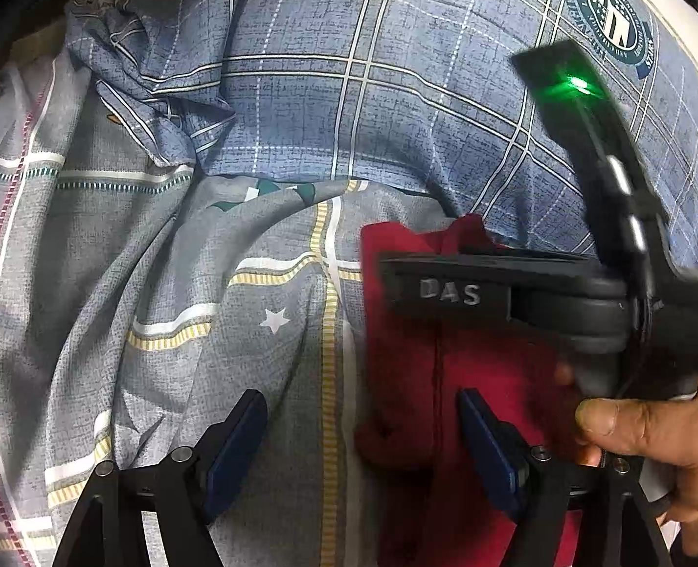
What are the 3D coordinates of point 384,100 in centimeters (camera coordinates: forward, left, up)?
(20.8, -2.6, 14.5)

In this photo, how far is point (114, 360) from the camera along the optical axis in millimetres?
111

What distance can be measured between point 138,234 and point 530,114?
31.8cm

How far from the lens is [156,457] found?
9.2 centimetres

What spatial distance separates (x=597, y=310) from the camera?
59 millimetres

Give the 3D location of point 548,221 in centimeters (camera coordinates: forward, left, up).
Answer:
(26.2, -20.5, 6.9)

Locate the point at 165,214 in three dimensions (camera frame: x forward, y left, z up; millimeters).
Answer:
(178, 126, 50)

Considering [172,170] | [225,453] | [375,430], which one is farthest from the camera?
[172,170]

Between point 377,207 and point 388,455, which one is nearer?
point 388,455

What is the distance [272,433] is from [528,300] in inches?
4.50

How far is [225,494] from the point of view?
66 millimetres

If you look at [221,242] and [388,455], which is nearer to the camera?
[388,455]

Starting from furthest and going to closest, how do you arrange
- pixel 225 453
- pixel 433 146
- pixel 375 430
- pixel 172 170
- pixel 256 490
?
pixel 433 146 → pixel 172 170 → pixel 375 430 → pixel 256 490 → pixel 225 453

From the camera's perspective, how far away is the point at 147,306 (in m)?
0.146

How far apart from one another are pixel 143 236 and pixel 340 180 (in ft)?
0.497

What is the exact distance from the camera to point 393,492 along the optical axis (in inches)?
4.44

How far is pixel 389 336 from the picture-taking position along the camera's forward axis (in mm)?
140

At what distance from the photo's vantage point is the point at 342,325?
16.0 centimetres

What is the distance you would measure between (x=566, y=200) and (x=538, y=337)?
257mm

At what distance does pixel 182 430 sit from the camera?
101 millimetres

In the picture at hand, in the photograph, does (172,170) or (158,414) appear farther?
(172,170)

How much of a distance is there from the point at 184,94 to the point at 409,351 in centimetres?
24.4

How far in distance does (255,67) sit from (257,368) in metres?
0.230
